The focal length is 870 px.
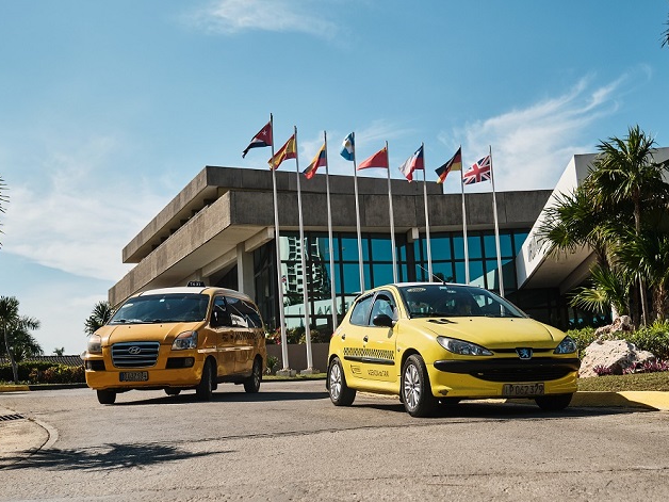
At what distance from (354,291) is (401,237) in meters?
4.12

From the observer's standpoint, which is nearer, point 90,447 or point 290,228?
point 90,447

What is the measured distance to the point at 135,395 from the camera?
61.7ft

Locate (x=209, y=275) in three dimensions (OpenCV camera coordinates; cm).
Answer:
(-728, 143, 5076)

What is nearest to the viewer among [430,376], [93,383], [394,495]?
[394,495]

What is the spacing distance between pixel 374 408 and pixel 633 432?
4.51 m

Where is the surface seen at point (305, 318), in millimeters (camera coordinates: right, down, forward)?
(-1191, 2734, 35446)

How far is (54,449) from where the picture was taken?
8341 mm

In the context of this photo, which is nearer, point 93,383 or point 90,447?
point 90,447

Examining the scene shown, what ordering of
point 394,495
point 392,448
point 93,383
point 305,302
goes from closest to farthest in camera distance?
point 394,495 → point 392,448 → point 93,383 → point 305,302

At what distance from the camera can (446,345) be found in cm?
956

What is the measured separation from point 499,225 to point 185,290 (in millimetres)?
28009

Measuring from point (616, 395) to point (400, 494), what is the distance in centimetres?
643

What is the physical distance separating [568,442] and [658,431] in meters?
1.15

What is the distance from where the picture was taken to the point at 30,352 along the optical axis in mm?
75352

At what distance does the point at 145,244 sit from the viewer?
60590 millimetres

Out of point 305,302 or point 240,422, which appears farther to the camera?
point 305,302

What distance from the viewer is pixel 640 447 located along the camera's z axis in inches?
258

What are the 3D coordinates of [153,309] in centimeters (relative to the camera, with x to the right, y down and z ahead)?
(-317, 103, 1535)

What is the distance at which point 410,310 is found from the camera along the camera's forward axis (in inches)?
427

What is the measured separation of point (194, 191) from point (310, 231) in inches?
425

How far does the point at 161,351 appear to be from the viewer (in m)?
14.1

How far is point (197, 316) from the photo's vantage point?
15.1 m
